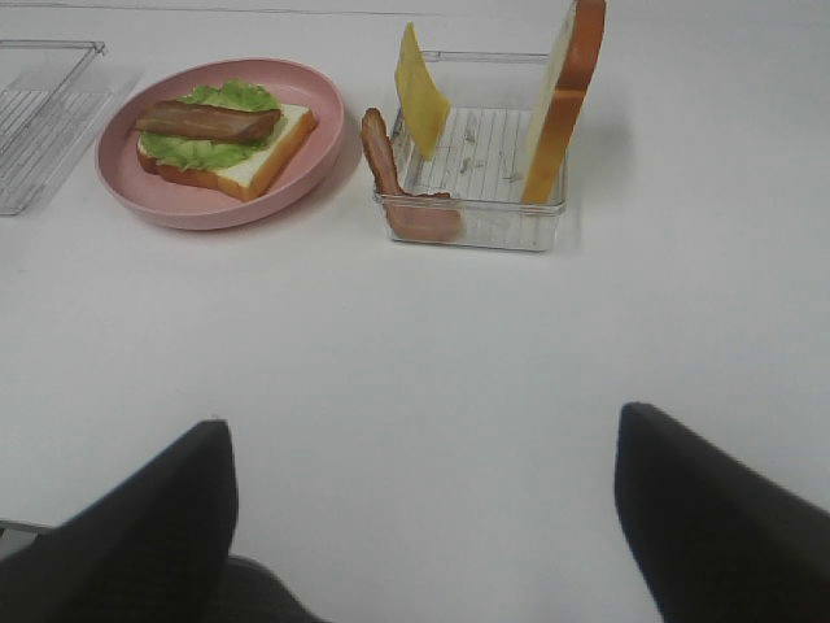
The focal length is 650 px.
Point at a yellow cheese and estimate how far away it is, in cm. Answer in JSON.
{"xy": [424, 107], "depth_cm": 54.3}
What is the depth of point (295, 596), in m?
0.330
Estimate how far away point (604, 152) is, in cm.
53.5
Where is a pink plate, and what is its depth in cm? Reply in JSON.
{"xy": [169, 204], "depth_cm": 51.8}
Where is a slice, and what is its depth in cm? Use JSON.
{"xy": [247, 181], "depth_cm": 50.3}
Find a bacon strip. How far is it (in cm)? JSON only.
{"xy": [171, 117], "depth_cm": 55.0}
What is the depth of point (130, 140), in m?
0.560
